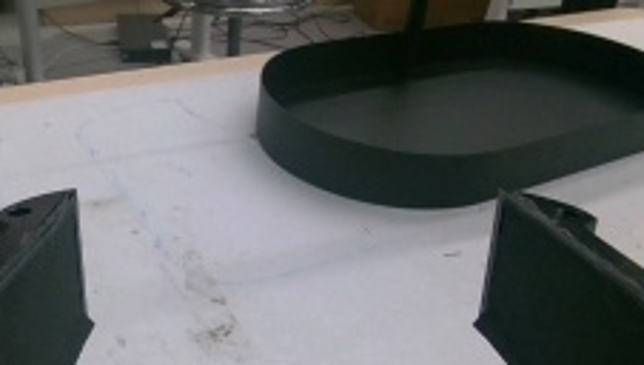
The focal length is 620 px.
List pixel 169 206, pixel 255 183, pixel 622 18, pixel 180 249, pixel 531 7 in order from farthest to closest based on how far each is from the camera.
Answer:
pixel 531 7, pixel 622 18, pixel 255 183, pixel 169 206, pixel 180 249

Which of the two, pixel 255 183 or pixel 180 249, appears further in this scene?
pixel 255 183

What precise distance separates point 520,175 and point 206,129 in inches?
6.82

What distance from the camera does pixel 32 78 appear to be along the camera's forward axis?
5.729 feet

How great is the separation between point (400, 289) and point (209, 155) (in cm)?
13.5

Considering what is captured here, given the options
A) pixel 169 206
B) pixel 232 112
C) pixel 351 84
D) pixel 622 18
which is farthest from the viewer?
pixel 622 18

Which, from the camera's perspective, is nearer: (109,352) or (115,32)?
(109,352)

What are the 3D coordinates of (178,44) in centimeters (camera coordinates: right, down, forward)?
(-52.0, -49.8, 221.5)

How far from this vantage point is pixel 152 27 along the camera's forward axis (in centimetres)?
227.8

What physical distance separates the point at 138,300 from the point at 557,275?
17.4cm

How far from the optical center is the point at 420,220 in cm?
30.8

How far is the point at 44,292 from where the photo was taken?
0.272 ft

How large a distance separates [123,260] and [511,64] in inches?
14.44

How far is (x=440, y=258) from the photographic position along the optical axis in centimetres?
28.4

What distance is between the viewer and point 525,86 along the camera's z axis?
484 mm

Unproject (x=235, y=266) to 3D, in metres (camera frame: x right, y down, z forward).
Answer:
(-0.037, 0.035, 0.257)

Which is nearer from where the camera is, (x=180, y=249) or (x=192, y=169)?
(x=180, y=249)

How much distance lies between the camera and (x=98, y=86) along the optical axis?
400 mm

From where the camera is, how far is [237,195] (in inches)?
11.99

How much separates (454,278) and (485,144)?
0.458 ft

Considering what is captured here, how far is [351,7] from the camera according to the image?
9.960ft

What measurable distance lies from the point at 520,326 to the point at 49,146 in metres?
0.29

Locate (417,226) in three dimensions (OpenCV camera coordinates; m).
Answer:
(0.044, 0.021, 0.302)
